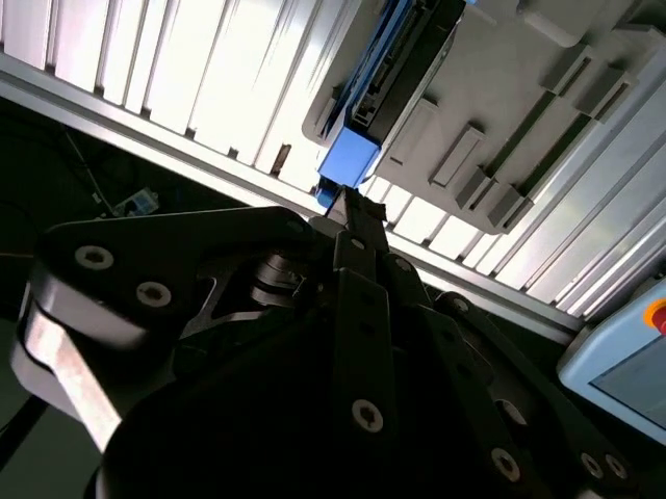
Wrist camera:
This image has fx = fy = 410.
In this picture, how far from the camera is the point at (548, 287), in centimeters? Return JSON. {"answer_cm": 42.0}
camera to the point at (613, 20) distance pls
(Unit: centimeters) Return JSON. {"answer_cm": 29.2}
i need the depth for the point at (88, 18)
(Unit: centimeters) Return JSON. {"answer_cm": 31.0}
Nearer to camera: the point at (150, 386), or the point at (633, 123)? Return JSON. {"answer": "point at (150, 386)"}
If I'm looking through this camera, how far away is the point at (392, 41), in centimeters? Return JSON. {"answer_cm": 17.7}
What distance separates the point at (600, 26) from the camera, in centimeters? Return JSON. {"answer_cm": 29.4}
